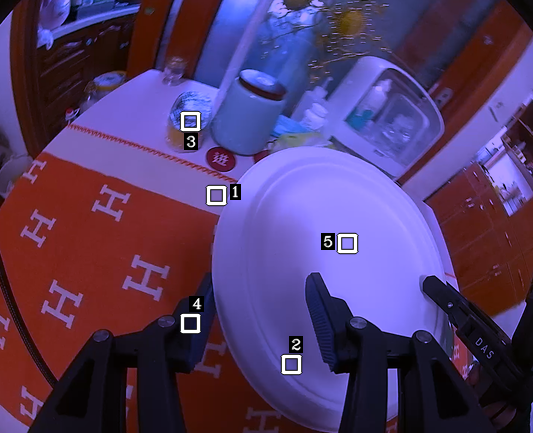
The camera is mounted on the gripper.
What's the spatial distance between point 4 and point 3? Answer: 33.9 cm or so.
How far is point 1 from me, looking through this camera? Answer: Close to 33.9 cm.
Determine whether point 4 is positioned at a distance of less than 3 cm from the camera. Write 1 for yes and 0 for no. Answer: 0
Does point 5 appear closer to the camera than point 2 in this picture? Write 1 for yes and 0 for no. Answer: 0
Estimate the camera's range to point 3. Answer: About 33.8 cm from the camera.
